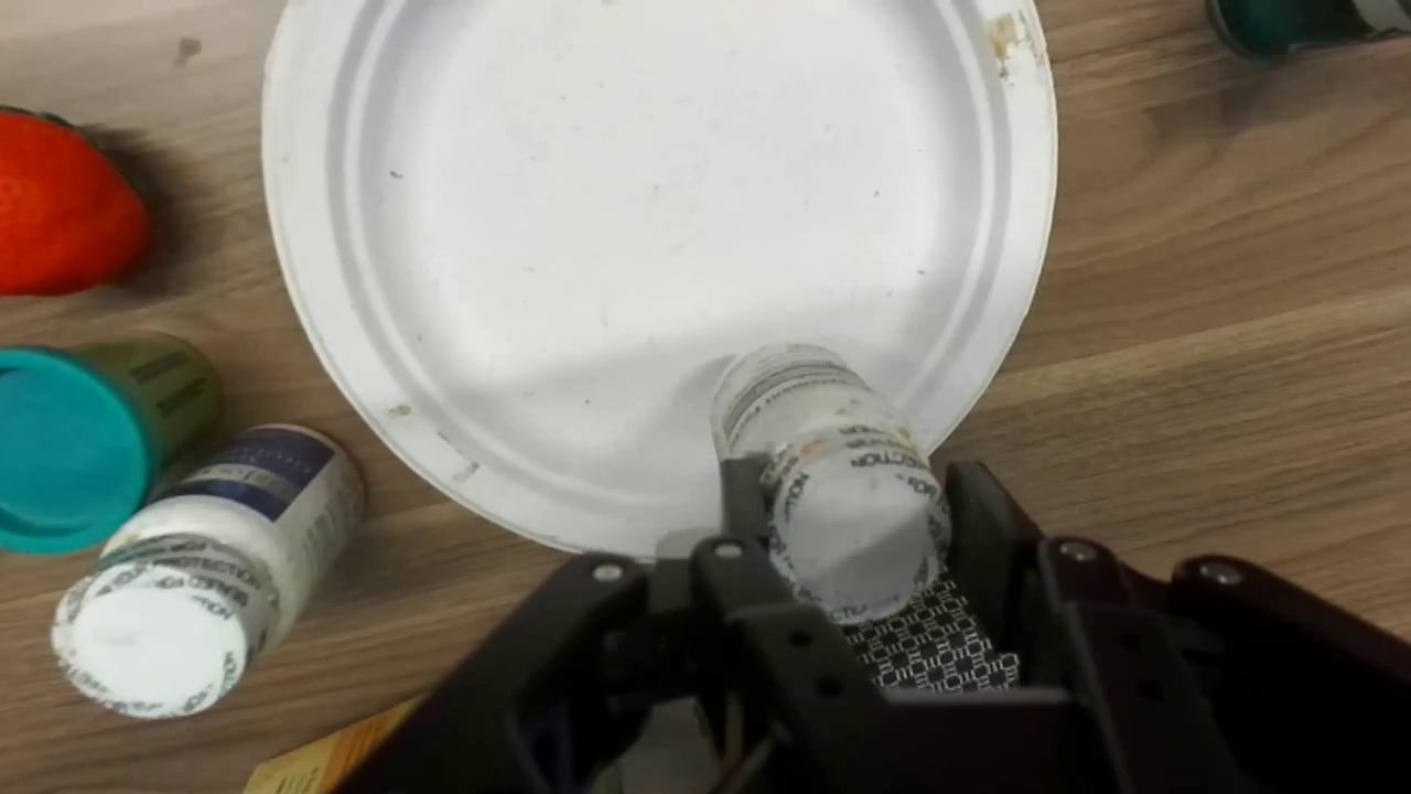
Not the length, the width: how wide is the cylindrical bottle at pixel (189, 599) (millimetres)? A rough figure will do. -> Looks like 44 millimeters.
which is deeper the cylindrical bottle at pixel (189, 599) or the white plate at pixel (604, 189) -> The white plate is more distant.
